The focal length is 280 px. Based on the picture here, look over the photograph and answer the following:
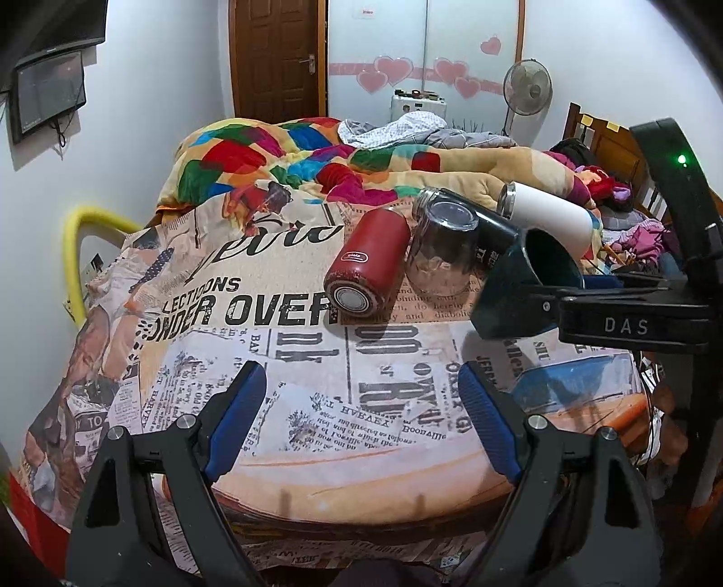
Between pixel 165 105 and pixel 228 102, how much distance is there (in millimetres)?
1090

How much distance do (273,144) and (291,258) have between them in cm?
63.1

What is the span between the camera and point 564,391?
0.675ft

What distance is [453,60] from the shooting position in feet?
4.817

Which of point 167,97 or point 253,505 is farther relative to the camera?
point 167,97

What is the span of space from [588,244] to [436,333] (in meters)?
0.262

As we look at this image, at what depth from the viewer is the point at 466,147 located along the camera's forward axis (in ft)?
2.341

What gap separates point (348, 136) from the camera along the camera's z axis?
91.9 cm

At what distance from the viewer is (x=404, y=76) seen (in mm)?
1592

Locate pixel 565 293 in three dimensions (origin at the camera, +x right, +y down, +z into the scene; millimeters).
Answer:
(107, 1, 119)

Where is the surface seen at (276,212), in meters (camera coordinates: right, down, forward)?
(-0.160, -0.146, 0.489)

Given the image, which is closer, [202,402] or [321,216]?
[202,402]

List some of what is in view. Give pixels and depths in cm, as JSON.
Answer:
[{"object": "bed", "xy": [316, 407], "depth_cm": 20.8}]

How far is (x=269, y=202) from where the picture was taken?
0.489 m

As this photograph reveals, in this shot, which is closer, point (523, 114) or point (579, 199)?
point (579, 199)

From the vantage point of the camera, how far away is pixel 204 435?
2.53 inches

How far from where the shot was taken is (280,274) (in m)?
0.315

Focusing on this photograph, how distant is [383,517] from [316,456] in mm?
70
